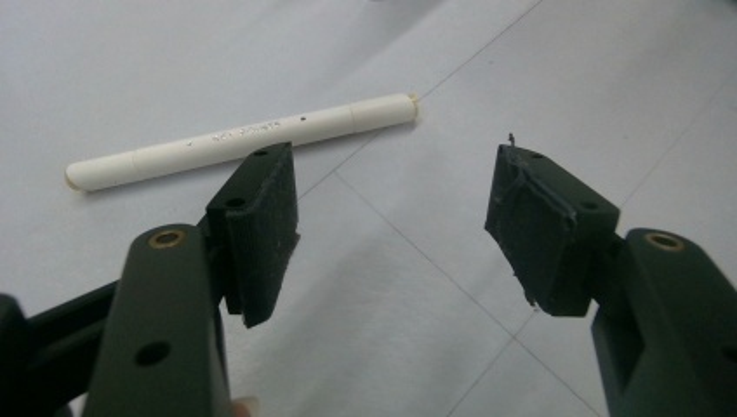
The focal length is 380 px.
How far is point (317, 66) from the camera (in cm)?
18.3
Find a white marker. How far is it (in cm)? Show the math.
Location: (155, 160)
Opposite edges: (66, 180), (416, 103)
Size in the image = sqrt((416 - 66)**2 + (180 - 103)**2) = 358 px
Actual size ~ 14.5 cm
Depth = focal length * actual size / size in the image = 380 * 14.5 / 358 = 15.4 cm
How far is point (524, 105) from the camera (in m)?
0.167
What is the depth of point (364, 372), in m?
0.124
